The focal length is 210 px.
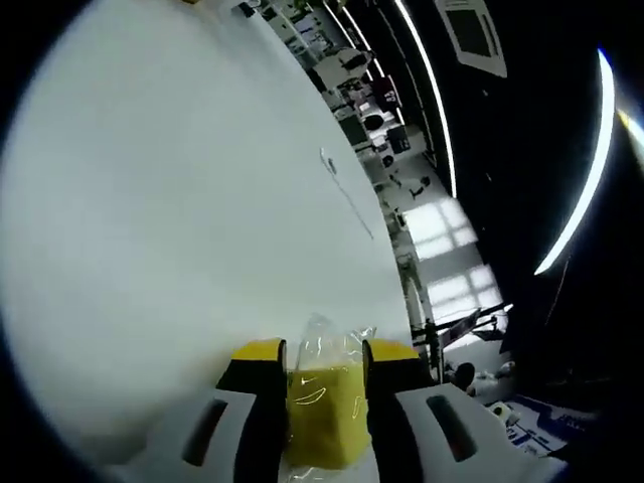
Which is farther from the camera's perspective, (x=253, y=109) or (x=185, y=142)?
(x=253, y=109)

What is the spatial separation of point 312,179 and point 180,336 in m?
0.26

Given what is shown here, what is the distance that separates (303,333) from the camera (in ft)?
0.51

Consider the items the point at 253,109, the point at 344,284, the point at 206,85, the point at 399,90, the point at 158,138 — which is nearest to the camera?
the point at 158,138

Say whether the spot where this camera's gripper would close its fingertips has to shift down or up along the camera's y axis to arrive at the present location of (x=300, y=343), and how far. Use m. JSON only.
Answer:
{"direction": "down", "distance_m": 0.026}

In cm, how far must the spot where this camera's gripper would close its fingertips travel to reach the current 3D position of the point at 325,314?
7.5

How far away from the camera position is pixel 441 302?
418.1 centimetres

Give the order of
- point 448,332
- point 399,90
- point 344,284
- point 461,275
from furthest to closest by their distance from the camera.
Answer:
point 399,90 > point 461,275 > point 448,332 > point 344,284

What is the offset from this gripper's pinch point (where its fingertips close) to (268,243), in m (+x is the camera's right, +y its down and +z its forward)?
(-0.040, -0.049, 0.031)

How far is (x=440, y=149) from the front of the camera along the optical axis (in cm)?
497.2

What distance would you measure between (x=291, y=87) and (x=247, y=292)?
44.2 cm

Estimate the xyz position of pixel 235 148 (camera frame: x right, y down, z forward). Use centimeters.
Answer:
(-7.2, -7.5, 15.0)

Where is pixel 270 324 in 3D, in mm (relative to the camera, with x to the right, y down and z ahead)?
(-36, 53, 127)

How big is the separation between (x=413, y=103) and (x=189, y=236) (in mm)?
7180

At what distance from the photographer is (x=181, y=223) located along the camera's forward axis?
0.297 ft

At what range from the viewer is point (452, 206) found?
197.58 inches

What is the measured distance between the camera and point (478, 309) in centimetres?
75.4

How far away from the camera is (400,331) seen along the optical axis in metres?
0.57

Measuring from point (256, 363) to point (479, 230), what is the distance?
577.1 cm

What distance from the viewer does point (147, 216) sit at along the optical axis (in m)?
0.07

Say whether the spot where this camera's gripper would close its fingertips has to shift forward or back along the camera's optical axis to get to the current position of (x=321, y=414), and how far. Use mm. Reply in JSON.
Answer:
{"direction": "back", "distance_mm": 39}

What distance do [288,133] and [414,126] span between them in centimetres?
697.8

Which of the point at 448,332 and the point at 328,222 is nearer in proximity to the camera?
the point at 328,222

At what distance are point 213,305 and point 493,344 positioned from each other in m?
5.15

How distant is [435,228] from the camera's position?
4.99 metres

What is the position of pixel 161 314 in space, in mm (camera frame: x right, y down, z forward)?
(-69, 31, 66)

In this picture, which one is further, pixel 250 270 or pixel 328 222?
pixel 328 222
